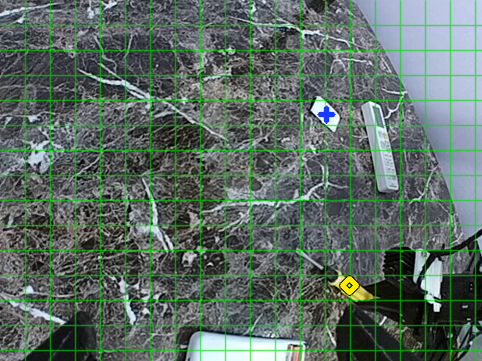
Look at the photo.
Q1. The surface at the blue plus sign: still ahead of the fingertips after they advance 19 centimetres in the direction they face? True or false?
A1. True.

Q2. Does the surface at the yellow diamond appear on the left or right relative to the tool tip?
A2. Right.

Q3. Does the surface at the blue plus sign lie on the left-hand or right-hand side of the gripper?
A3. Right.

